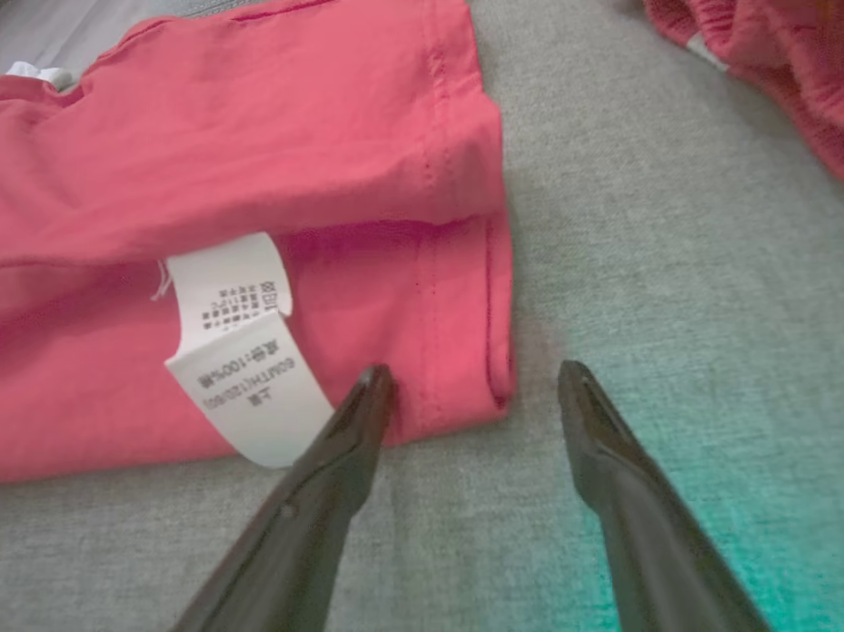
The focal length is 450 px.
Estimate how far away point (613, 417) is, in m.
0.086
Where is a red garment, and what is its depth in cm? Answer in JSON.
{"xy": [158, 141], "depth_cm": 17.1}
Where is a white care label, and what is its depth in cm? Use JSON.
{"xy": [243, 387], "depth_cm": 9.2}
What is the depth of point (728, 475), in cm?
8.7
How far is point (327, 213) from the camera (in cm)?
10.2
